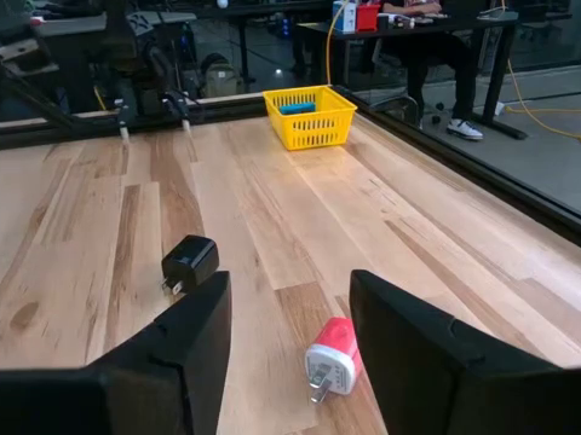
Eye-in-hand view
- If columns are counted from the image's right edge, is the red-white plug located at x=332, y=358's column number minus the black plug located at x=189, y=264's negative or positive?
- Negative.
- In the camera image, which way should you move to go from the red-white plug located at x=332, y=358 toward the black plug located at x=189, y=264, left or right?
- Left.
